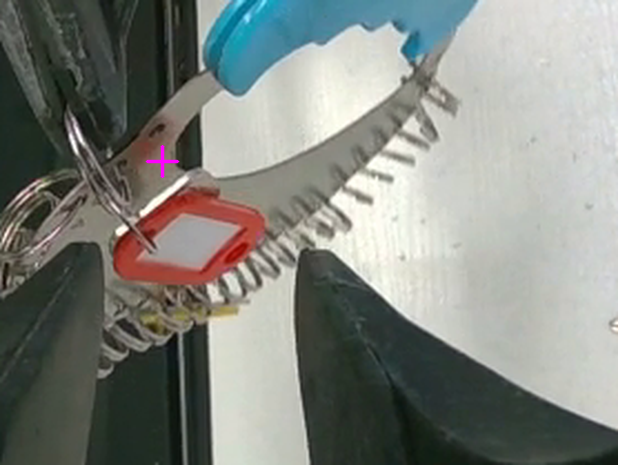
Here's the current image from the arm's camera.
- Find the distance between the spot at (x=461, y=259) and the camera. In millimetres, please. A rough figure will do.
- Around 434mm
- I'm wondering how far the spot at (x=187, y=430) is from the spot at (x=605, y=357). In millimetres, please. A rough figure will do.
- Around 213mm
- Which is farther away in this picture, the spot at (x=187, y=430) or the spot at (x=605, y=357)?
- The spot at (x=187, y=430)
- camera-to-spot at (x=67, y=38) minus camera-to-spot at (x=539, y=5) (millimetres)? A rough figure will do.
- Around -289mm
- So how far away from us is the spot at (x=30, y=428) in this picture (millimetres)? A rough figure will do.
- Around 91mm
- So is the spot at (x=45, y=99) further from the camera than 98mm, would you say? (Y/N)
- Y
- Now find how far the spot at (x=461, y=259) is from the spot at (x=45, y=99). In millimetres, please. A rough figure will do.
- Around 316mm
